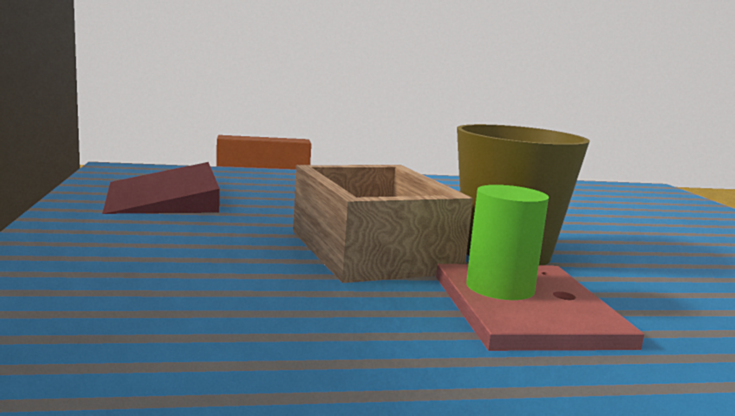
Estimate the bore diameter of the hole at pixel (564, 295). 1.2 centimeters.
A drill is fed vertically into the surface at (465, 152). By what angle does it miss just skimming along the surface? 9°.
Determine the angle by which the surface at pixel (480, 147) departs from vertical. 9°.
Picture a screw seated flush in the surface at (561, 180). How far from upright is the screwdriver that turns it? 81°.
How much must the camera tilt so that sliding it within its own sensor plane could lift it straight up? 14°.
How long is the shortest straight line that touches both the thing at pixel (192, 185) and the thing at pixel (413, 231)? 6.6 centimeters.
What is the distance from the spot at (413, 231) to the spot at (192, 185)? 20.3 centimeters.
